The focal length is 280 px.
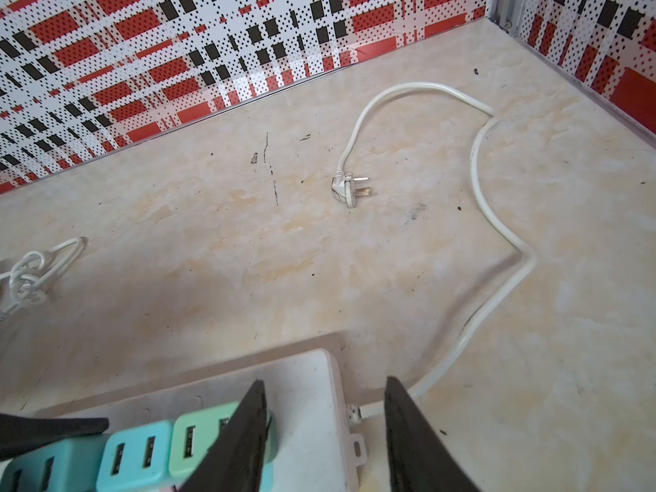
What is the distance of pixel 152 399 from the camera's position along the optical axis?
202 mm

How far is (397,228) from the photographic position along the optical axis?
0.27 meters

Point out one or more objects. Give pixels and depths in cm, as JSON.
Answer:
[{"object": "white power strip", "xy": [305, 383], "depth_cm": 18.3}]

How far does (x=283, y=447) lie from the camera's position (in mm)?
168

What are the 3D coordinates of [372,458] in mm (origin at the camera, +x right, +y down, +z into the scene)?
(28, 128, 180)

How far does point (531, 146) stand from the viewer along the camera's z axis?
0.28 meters

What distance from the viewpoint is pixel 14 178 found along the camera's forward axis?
568 millimetres

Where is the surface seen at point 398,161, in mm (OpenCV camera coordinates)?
(79, -89, 311)

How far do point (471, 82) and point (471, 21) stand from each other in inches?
8.04

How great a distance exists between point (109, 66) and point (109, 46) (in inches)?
1.32

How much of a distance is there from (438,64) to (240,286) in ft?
1.28

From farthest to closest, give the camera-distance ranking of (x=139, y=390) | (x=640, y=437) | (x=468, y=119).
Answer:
(x=468, y=119), (x=139, y=390), (x=640, y=437)

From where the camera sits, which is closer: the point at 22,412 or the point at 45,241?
the point at 22,412

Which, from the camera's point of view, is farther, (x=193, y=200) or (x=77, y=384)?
(x=193, y=200)

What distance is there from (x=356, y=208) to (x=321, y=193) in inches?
1.89

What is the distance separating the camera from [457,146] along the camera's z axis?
0.30m

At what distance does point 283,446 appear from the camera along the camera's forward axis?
16.9 centimetres

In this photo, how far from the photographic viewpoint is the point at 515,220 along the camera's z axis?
242 mm
